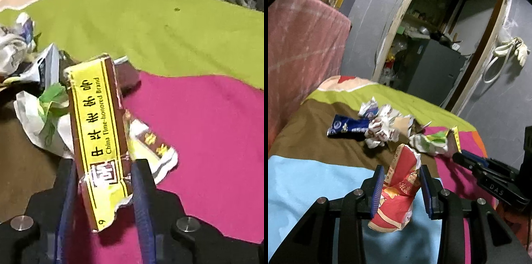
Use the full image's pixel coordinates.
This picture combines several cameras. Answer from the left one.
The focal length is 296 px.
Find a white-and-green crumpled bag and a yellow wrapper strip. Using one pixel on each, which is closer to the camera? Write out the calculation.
White-and-green crumpled bag: at (50, 121), depth ≈ 14.7 cm
Yellow wrapper strip: at (97, 135), depth ≈ 11.7 cm
Compare the depths: 11.7 < 14.7
Answer: yellow wrapper strip
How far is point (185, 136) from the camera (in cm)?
16.1
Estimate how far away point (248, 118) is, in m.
0.159
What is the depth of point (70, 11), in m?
0.307
